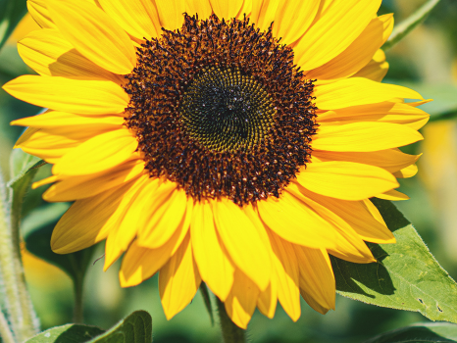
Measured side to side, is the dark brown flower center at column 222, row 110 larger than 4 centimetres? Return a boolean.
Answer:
True
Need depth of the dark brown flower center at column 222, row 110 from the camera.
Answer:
Approximately 36.5 centimetres
